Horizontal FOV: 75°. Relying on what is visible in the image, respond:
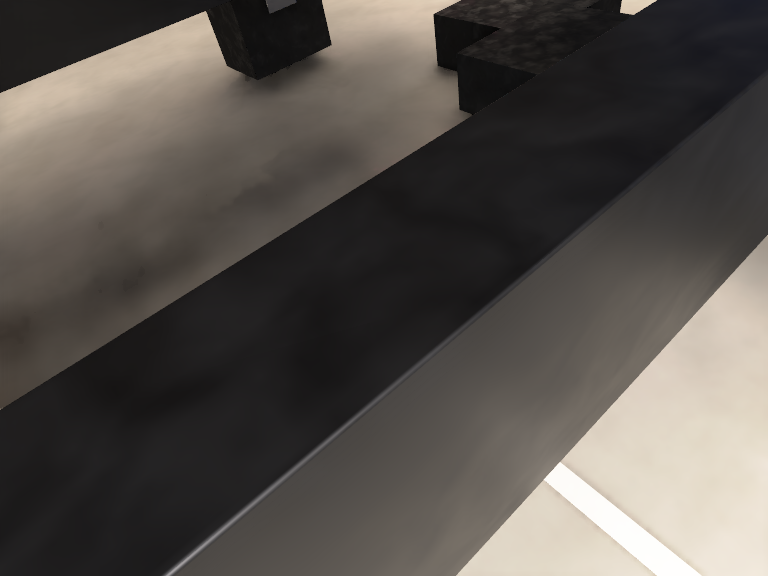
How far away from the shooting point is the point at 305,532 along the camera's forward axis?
0.171 meters

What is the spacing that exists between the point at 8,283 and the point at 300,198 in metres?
0.815

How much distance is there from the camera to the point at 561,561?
690 mm

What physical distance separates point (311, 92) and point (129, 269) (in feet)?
3.195

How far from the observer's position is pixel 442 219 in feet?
0.712

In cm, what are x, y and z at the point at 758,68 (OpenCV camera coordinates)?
(19.5, -11.5, 26.1)

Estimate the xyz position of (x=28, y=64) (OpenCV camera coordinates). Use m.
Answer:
(-0.862, -0.542, 1.212)

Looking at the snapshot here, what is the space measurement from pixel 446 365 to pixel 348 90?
1824 mm

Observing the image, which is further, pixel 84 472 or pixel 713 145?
pixel 713 145

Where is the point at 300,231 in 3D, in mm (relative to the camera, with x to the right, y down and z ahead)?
(-38, -26, 227)

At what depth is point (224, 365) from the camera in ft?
0.591

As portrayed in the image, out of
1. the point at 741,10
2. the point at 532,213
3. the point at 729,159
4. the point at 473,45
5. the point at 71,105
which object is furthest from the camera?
the point at 71,105

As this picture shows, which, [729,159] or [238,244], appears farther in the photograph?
[238,244]

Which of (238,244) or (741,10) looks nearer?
(741,10)

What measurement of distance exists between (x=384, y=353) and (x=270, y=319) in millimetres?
49

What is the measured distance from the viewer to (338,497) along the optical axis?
174 mm

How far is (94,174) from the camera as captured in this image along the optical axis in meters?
1.699

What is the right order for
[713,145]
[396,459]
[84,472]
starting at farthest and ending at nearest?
[713,145] > [396,459] > [84,472]

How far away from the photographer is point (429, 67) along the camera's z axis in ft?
6.097

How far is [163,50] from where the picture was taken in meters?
2.494

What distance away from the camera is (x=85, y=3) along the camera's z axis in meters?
1.227

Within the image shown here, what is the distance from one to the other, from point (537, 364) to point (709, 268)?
249mm

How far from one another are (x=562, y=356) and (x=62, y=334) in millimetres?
1245
